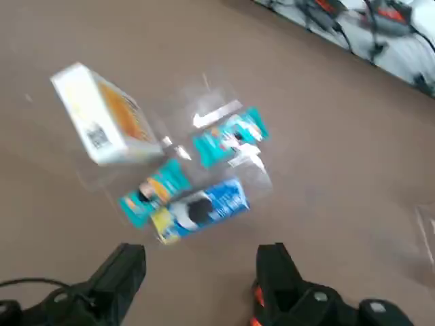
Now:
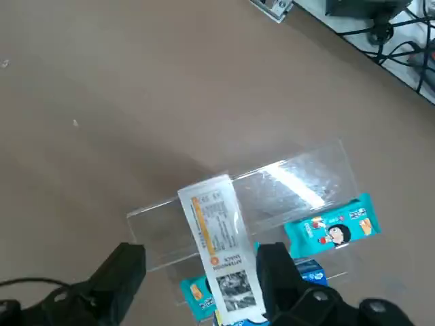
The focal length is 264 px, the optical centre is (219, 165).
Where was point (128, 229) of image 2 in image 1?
[85, 179]
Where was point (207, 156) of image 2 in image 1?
[140, 108]
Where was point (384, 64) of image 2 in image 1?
[275, 8]
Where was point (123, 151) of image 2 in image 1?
hidden
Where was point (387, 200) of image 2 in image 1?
[295, 121]
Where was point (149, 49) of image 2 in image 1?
[78, 26]
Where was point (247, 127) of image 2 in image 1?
[169, 78]
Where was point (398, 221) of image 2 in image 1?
[307, 137]
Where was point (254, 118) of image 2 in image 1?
[174, 70]
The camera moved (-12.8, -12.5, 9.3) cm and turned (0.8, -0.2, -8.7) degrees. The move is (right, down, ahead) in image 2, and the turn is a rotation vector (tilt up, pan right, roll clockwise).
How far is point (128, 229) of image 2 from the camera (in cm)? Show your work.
In image 1: (85, 179)
Lens distortion: small
Corrected for the turn = (85, 179) rotated by (-0.8, 0.2, 8.7) degrees = (85, 162)
Parallax in y = 162 − 229 = -67 px
Pixels from centre = 162 − 165 = -3 px
Depth = (focal length × move down − pixels from centre × move ahead) / parallax = (264 × (-12.5) − (-3) × 9.3) / (-67) = (-3300 − (-27.9)) / (-67) = -3272.1 / (-67) = 48.8 cm
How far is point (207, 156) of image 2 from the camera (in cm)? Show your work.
In image 1: (140, 108)
Lens distortion: small
Corrected for the turn = (140, 108) rotated by (-0.8, 0.2, 8.7) degrees = (150, 101)
Parallax in x = 150 − 207 = -57 px
Pixels from centre = 150 − 219 = -69 px
Depth = (focal length × move right − pixels from centre × move ahead) / parallax = (264 × (-12.8) − (-69) × 9.3) / (-57) = (-3379.2 − (-641.7)) / (-57) = -2737.5 / (-57) = 48.0 cm
